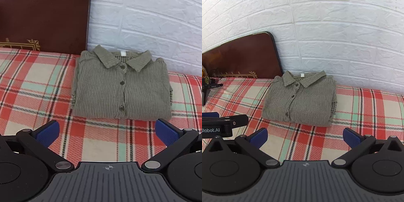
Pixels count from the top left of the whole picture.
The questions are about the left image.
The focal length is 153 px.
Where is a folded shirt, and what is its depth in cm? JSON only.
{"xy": [122, 89], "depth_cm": 36.1}
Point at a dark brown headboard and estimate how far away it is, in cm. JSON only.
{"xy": [20, 18], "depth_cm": 39.6}
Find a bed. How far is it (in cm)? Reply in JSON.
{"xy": [0, 93], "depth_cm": 36.1}
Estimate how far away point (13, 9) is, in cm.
36.9
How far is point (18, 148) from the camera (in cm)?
7.9
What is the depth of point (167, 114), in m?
0.351
